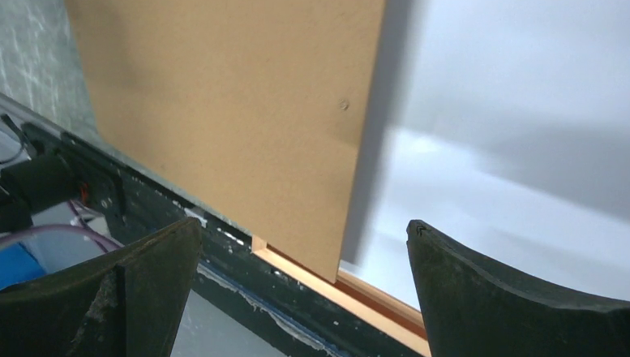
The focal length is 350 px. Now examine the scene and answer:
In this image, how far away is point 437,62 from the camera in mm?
171

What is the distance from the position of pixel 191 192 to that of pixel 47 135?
0.904 ft

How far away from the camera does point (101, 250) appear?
51.3 centimetres

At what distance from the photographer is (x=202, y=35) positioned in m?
0.223

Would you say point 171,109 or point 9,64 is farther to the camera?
point 9,64

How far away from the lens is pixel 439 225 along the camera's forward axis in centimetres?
20.7

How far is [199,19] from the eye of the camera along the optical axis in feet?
0.721

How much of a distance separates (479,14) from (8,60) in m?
0.529

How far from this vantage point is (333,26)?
0.172 metres

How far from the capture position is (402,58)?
0.179m

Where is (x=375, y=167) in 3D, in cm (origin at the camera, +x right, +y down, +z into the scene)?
(3.7, -0.7, 21.3)

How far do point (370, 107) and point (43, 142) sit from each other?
45.4cm

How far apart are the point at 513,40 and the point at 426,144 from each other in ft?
0.205

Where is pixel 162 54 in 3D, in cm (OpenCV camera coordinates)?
(-11.1, -9.0, 25.5)

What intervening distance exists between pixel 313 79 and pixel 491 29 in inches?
3.44

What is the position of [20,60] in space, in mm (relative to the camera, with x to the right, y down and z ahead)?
(-344, -138, 409)

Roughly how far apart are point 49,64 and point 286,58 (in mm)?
331

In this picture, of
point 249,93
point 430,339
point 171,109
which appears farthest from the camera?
point 171,109

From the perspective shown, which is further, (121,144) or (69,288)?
(121,144)

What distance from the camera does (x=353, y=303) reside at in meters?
0.250

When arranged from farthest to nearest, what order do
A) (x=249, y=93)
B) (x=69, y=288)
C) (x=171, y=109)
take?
(x=171, y=109)
(x=249, y=93)
(x=69, y=288)

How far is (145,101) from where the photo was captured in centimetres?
29.2

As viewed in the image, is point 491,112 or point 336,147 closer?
point 491,112
